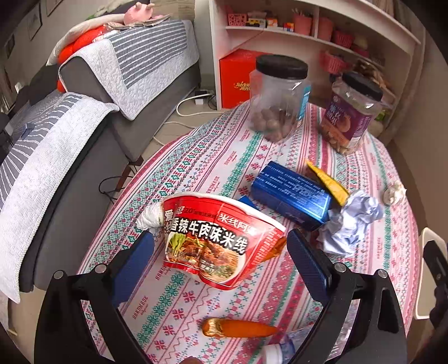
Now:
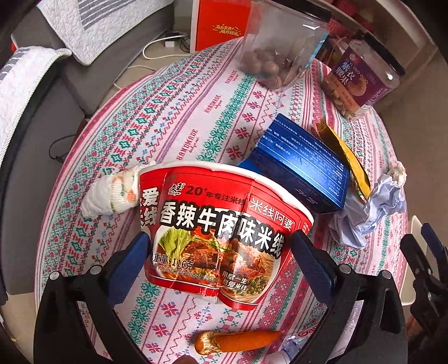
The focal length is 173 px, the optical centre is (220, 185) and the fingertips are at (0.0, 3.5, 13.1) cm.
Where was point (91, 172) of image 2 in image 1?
[144, 201]
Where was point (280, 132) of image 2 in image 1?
[269, 173]
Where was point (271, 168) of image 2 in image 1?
[264, 198]
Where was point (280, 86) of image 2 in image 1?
[281, 138]
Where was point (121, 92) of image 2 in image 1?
[165, 148]
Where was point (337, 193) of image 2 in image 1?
[317, 211]
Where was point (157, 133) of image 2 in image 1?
[191, 178]
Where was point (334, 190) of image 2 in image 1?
[314, 209]
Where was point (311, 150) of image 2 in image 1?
[294, 183]
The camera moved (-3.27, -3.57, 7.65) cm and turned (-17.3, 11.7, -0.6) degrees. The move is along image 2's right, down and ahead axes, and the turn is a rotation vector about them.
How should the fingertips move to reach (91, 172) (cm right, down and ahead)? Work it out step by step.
Same point in image 1: (144, 201)
Lens distortion: too large to triangulate
Depth ≈ 15.1 cm
Right of the camera ≈ -14.2 cm
Down from the camera ≈ -1.5 cm
Offset = (right, down, depth) - fingertips = (-14.2, -1.5, 15.1) - (0.0, 3.5, 13.1) = (-14.2, -5.0, 2.0) cm
Would closing now pinch that exact spot? no
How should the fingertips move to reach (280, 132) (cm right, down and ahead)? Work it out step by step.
Same point in image 1: (269, 173)
Lens distortion: small
Without the rotation = (269, 173) rotated by (17.3, -11.7, 0.6) degrees = (235, 119)
Disparity in x = 235 - 280 = -45 px
Pixels from centre = 235 - 220 = 15 px
Depth = (focal length × move right - pixels from centre × move ahead) / disparity = (173 × (-3.27) - 15 × 7.65) / (-45) = (-565.71 - 114.75) / (-45) = -680.46 / (-45) = 15.1 cm
Right of the camera ≈ 5.6 cm
Down from the camera ≈ -5.0 cm
Offset = (right, down, depth) - fingertips = (5.6, -5.0, 15.1) - (0.0, 3.5, 13.1) = (5.6, -8.5, 2.0) cm
Would closing now pinch that exact spot? no
